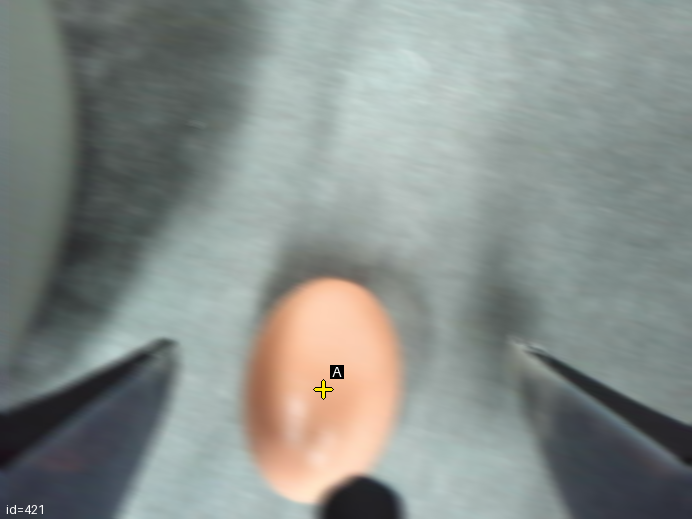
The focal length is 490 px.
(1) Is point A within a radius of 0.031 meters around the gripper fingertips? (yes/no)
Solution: yes
